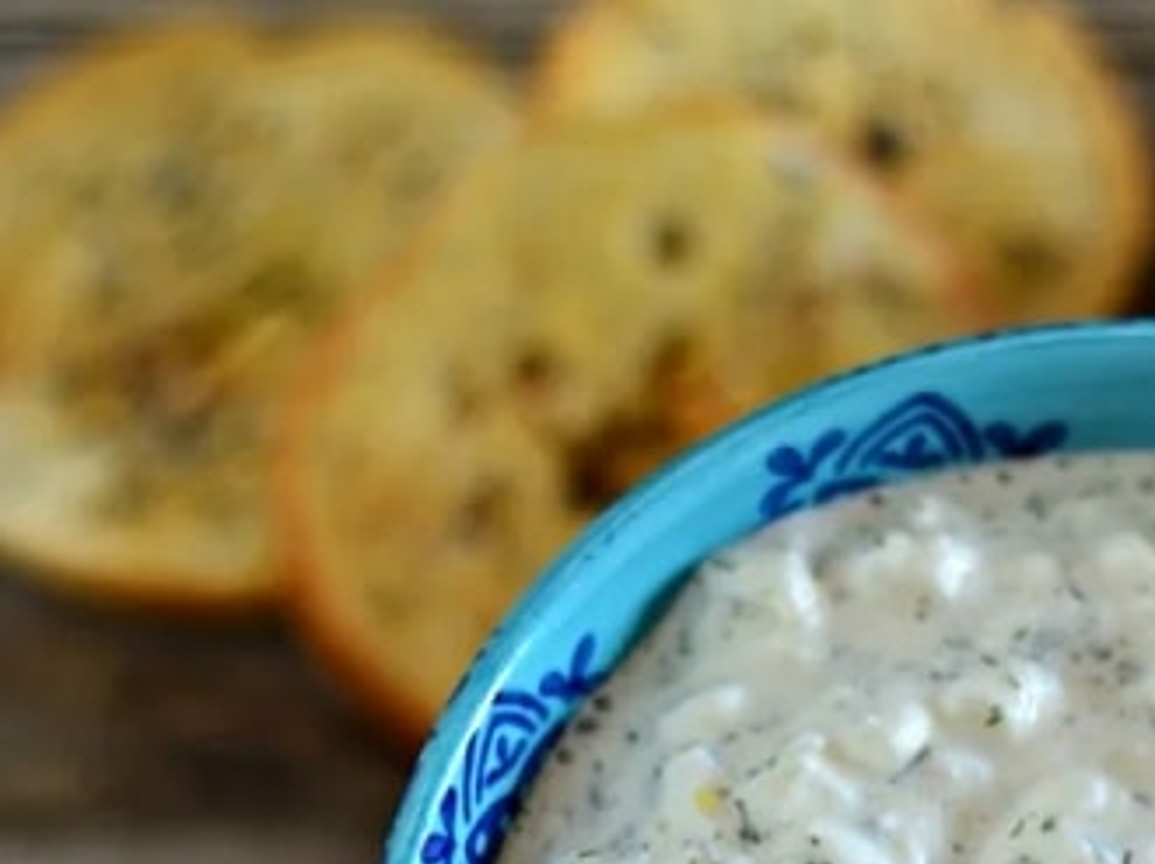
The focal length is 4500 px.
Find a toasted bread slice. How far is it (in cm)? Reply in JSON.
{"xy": [575, 365], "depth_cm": 38.3}
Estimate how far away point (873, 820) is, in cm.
31.7
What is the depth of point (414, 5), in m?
0.417
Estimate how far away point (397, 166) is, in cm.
40.0
